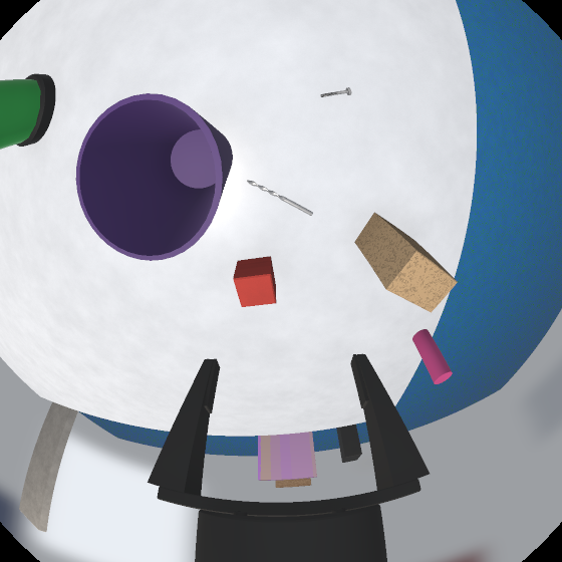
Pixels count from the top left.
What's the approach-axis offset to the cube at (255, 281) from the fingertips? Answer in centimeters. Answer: Around 9.7 centimeters.
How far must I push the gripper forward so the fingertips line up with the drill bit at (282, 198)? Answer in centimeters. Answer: Around 12.9 centimeters.
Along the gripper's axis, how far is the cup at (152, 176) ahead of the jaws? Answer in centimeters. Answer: Around 9.3 centimeters.
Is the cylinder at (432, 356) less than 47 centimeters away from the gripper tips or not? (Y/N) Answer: Y.
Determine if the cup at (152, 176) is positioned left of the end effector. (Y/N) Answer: Y.
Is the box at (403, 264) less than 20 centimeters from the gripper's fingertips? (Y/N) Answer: Y.
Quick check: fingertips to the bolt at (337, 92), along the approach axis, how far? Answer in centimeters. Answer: Around 12.7 centimeters.
